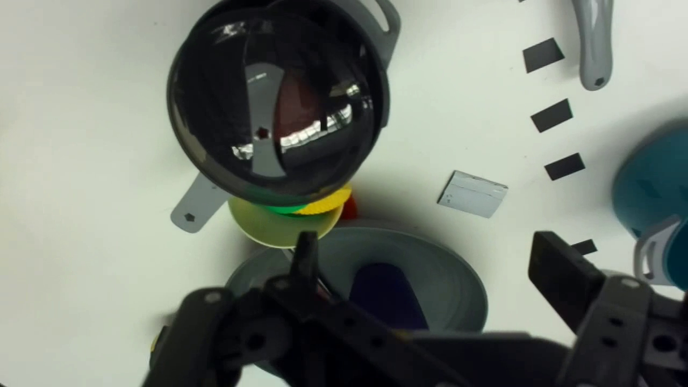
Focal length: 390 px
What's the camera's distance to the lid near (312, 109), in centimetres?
About 20.1 centimetres.
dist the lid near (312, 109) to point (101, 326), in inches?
Approximately 16.5 inches.
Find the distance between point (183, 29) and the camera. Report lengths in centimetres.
Around 27.2 centimetres.
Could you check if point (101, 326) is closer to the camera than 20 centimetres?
No
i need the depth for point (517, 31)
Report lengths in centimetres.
Looks like 27.0 centimetres.
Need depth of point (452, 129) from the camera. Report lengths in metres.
Close to 0.312 metres.
